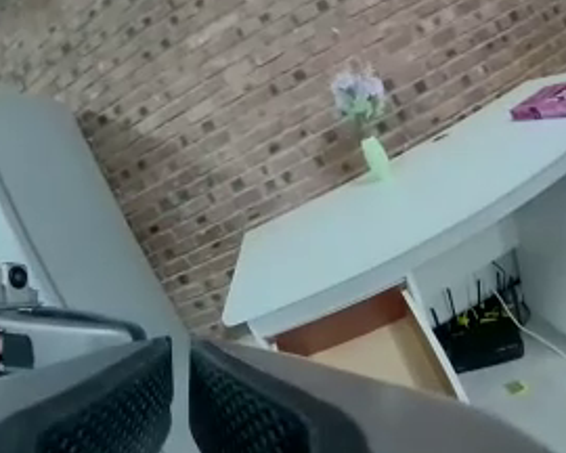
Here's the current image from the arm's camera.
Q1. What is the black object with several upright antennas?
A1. A wireless router.

Q2. What's the distance from my viewpoint to pixel [277, 126] (centimetres)? Roughly is fine. Answer in a sentence.
A2. That's 117 centimeters.

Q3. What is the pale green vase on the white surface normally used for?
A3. It is normally used for holding and displaying flowers.

Q4. In this picture, how far from the camera is the drawer at [374, 349] (centimetres)? Roughly is fine. Answer in a sentence.
A4. The drawer at [374, 349] sits about 76 centimeters away.

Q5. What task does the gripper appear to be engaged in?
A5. The gripper appears to be opening or closing a drawer, or working with its contents.

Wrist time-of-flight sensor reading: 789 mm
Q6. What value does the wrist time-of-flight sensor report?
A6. The wrist time-of-flight sensor reports 789 mm.

